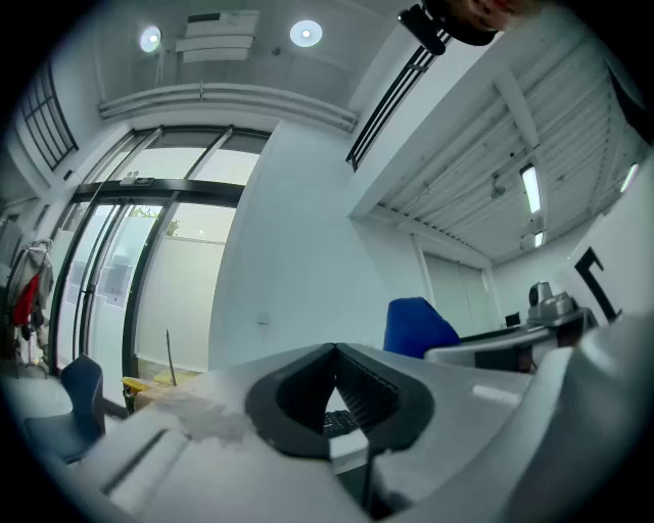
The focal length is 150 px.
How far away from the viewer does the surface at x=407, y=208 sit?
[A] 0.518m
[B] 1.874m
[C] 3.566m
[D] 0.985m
[B] 1.874m
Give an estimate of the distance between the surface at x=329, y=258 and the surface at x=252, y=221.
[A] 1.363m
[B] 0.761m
[B] 0.761m
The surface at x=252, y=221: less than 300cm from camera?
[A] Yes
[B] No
[A] Yes
